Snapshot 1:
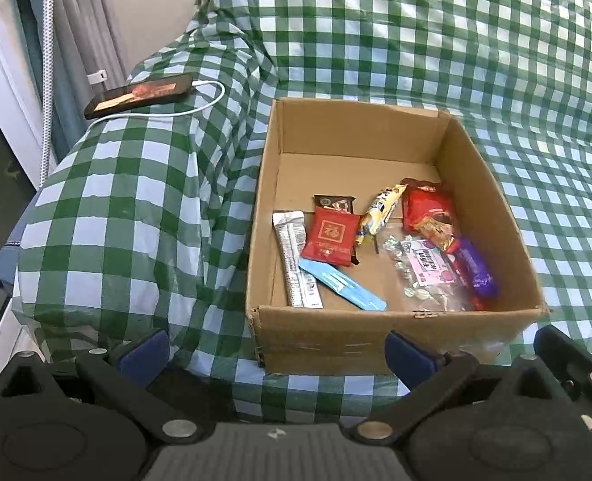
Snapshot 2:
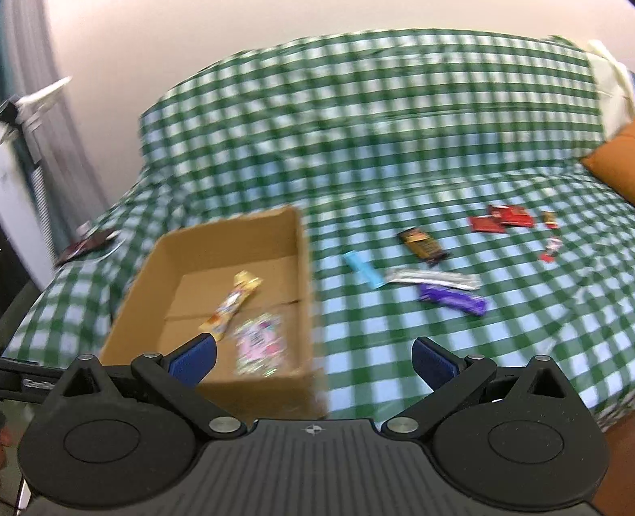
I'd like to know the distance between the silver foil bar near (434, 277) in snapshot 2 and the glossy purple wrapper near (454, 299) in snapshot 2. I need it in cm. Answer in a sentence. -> The estimated distance from the glossy purple wrapper near (454, 299) in snapshot 2 to the silver foil bar near (434, 277) in snapshot 2 is 6.8cm.
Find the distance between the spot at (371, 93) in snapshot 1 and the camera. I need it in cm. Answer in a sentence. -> The range from the camera to the spot at (371, 93) in snapshot 1 is 68.4cm.
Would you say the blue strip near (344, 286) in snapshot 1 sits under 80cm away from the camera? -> Yes
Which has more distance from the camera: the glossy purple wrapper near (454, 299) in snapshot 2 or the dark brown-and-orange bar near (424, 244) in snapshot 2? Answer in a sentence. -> Of the two, the dark brown-and-orange bar near (424, 244) in snapshot 2 and the glossy purple wrapper near (454, 299) in snapshot 2, the farther is the dark brown-and-orange bar.
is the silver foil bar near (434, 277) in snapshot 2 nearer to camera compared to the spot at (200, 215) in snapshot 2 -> Yes
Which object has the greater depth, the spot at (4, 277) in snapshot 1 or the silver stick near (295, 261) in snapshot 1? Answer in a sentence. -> Of the spot at (4, 277) in snapshot 1 and the silver stick near (295, 261) in snapshot 1, the camera is farther from the silver stick near (295, 261) in snapshot 1.
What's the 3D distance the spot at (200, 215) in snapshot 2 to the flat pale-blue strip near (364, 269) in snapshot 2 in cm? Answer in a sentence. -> The distance separating the spot at (200, 215) in snapshot 2 and the flat pale-blue strip near (364, 269) in snapshot 2 is roughly 50.6cm.
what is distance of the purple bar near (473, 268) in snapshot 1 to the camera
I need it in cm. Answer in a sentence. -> From the lens, the purple bar near (473, 268) in snapshot 1 is about 35.1cm away.
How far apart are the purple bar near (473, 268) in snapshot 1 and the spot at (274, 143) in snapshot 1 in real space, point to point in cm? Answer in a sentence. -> The vector from the purple bar near (473, 268) in snapshot 1 to the spot at (274, 143) in snapshot 1 has a length of 30.7cm.
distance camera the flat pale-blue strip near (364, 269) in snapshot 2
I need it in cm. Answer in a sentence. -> From where the picture was taken, the flat pale-blue strip near (364, 269) in snapshot 2 is about 55.5cm away.
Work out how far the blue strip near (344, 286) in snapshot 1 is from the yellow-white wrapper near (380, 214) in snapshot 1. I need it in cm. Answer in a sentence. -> A string stretched from the blue strip near (344, 286) in snapshot 1 to the yellow-white wrapper near (380, 214) in snapshot 1 would measure 11.4cm.
